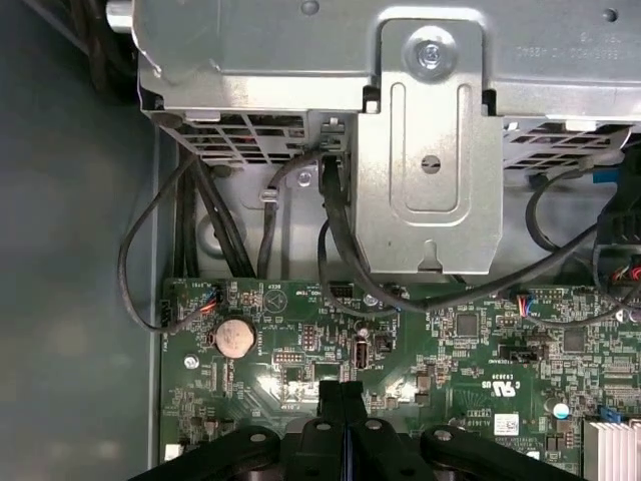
### Distance of the metal drive cage near (x=431, y=150) from the lens in millimetres?
Approx. 130 millimeters.

### Distance of pixel (x=332, y=169) from the lens in millimetres?
Approx. 149 millimeters.

### Distance of pixel (x=527, y=65) from the lens in millimetres?
Approx. 131 millimeters.

### Distance of pixel (x=99, y=437) from the lens in millimetres?
Approx. 156 millimeters.

### Distance of pixel (x=322, y=188) from the lens in millimetres?
Approx. 152 millimeters.

### Distance of pixel (x=179, y=339) from the lens in millimetres?
Approx. 211 millimeters.

### How far does the camera sit from pixel (x=586, y=236) in millimetres?
Approx. 191 millimeters.

